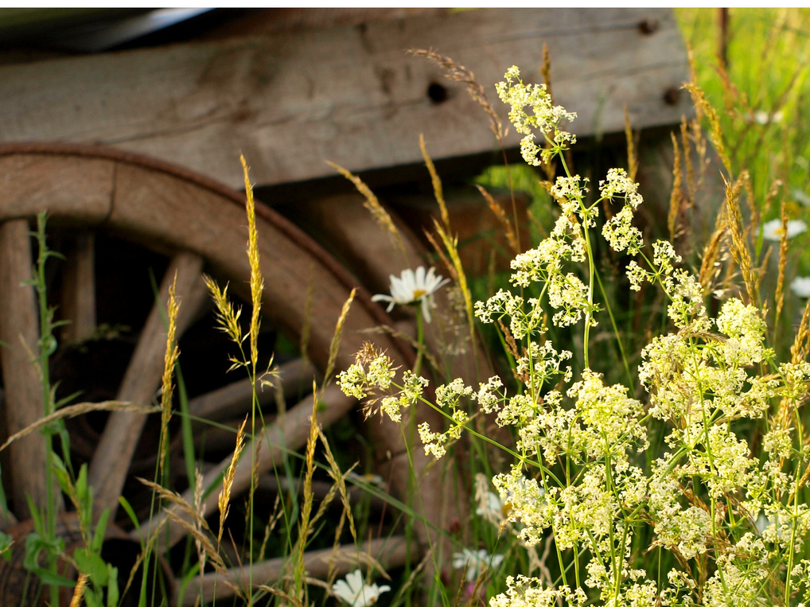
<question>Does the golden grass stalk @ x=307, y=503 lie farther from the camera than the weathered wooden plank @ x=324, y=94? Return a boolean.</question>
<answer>False</answer>
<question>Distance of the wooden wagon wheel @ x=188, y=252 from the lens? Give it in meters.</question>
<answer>1.180m</answer>
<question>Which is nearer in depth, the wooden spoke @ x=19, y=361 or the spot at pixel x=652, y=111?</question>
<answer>The wooden spoke @ x=19, y=361</answer>
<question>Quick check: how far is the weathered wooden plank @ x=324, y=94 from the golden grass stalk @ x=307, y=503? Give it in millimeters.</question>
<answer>527mm</answer>
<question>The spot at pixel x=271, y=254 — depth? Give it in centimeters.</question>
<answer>118.7cm</answer>
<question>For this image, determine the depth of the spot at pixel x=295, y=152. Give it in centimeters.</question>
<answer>122.3cm</answer>
